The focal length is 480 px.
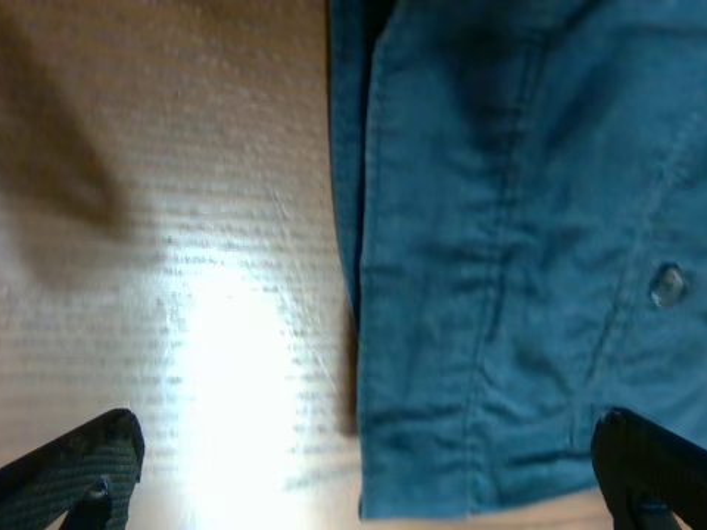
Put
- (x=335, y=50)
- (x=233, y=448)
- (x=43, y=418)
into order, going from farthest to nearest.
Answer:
(x=233, y=448)
(x=43, y=418)
(x=335, y=50)

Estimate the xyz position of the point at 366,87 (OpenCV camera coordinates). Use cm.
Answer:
(0.3, -4.5, 12.1)

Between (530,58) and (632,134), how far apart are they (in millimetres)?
45

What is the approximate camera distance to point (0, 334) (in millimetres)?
121

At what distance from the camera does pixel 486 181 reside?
135 mm

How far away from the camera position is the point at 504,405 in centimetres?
17.2

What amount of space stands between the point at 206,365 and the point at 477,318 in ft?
0.280

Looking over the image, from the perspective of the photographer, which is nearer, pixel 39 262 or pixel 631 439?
pixel 631 439

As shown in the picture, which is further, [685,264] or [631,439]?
[685,264]

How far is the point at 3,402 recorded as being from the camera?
12.9 centimetres

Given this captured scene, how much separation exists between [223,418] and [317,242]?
0.219 feet

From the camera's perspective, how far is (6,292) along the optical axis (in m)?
0.117

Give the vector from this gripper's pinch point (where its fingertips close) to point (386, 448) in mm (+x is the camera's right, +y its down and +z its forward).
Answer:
(9, 30, 71)

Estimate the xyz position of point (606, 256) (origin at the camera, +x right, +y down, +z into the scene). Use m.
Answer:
(0.084, -0.003, 0.156)

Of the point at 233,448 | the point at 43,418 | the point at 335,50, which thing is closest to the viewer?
the point at 335,50

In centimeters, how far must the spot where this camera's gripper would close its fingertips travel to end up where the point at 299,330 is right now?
5.9

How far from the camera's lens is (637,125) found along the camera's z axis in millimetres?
139

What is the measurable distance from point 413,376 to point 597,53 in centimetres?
10.9

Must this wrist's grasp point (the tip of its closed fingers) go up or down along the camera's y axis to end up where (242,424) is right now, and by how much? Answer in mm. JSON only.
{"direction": "down", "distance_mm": 19}

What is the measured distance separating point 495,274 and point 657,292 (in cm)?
7.3

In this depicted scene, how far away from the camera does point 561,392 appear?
0.177 m

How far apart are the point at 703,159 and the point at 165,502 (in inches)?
8.48

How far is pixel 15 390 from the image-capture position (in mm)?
129

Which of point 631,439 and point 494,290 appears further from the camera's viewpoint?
point 494,290

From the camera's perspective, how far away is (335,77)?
11.7cm

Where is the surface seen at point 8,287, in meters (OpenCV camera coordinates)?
(-0.083, 0.005, 0.117)

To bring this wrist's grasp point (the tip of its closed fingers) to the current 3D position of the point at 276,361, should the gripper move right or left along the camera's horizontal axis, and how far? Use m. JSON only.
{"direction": "left", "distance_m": 0.027}
